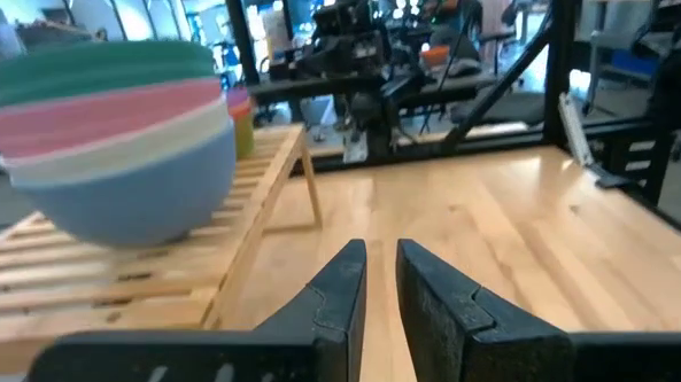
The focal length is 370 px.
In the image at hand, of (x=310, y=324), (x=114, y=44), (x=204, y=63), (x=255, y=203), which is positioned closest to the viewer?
(x=310, y=324)

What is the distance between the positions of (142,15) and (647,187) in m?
5.26

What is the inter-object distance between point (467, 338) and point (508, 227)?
20.04 inches

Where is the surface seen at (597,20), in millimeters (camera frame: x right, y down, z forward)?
(2237, -1488, 3158)

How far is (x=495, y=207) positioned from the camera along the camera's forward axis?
572 mm

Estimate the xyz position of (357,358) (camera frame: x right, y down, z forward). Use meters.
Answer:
(0.004, 0.036, 0.078)

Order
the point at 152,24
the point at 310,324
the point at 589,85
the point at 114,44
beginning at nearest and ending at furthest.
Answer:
the point at 310,324, the point at 114,44, the point at 589,85, the point at 152,24

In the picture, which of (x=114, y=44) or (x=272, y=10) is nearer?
(x=114, y=44)

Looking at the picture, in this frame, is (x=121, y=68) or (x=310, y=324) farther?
(x=121, y=68)

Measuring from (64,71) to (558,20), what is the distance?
755 millimetres

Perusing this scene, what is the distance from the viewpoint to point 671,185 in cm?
220.9

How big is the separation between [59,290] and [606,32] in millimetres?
3913

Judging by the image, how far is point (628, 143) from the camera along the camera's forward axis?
756 millimetres

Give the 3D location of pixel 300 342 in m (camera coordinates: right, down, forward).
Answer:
(-0.004, 0.014, 0.035)

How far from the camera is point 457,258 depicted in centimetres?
47.4

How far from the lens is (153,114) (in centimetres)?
21.8

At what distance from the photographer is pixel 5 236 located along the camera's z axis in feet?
1.15

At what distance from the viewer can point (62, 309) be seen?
231 millimetres

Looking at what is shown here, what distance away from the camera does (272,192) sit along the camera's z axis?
1.196ft

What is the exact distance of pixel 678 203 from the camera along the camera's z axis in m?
2.03

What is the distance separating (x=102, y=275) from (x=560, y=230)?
1.698ft

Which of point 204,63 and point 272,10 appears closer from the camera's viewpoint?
point 204,63

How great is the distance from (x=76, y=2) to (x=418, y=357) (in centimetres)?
531.4
